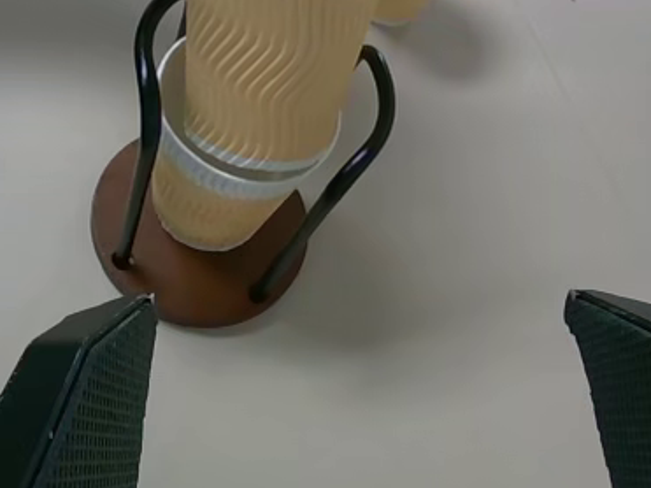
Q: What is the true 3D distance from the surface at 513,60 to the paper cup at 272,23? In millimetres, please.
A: 312 mm
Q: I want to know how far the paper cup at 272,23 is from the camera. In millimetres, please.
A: 200 mm
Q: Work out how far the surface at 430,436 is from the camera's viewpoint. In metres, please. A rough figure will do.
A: 0.34 m
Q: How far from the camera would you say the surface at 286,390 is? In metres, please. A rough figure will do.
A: 0.32 m
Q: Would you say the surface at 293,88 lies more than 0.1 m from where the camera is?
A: yes
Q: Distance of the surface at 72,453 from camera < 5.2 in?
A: yes
